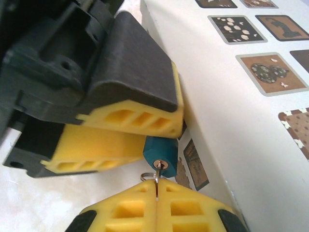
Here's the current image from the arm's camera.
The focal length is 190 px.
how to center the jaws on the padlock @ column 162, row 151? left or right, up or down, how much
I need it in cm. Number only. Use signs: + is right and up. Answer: [+0.3, +1.3]
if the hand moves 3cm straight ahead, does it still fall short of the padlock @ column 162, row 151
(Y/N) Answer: N
